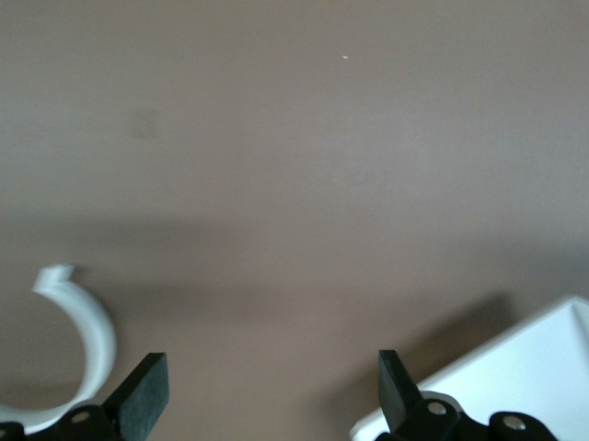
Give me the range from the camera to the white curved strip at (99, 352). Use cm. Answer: About 37 centimetres.
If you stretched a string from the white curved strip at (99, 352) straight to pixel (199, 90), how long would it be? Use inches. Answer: approx 11 inches
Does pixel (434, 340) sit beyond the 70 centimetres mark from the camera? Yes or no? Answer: No.
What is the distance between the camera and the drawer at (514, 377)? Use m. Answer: I'd say 0.36 metres.
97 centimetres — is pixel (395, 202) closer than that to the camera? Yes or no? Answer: Yes.
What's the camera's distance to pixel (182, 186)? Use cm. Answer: Depth: 37 centimetres.
